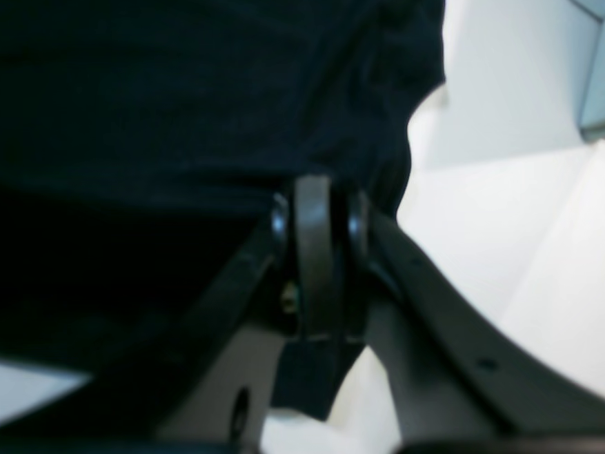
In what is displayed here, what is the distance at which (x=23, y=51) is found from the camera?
0.192 meters

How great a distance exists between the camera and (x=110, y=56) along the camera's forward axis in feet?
0.665

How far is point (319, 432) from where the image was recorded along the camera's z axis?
8.75 inches

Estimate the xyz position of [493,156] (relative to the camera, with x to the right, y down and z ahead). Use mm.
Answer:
(140, -52, 268)

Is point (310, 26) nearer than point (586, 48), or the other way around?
point (310, 26)

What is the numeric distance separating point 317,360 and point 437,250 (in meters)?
0.108

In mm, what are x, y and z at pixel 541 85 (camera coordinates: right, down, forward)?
(189, -111, 285)

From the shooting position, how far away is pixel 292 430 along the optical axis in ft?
0.716

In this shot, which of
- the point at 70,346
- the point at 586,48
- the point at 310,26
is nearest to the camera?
the point at 70,346

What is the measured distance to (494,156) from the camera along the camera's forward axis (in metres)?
0.268

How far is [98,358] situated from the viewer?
176mm

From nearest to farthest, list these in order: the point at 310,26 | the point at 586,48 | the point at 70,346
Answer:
1. the point at 70,346
2. the point at 310,26
3. the point at 586,48

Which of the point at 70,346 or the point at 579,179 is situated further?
the point at 579,179

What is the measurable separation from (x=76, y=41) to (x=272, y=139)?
107 mm

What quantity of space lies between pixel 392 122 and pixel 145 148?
0.477ft

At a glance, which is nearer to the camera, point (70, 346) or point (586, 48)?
point (70, 346)

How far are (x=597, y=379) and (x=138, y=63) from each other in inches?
15.60

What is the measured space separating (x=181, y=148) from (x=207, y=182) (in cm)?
2.3

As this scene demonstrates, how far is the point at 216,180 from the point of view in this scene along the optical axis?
20.8cm

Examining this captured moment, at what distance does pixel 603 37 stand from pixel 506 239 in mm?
200

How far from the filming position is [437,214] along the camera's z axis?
0.252 m

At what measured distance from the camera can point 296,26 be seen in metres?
0.230

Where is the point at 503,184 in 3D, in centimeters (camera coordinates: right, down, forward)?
(14.9, -3.1, 26.9)
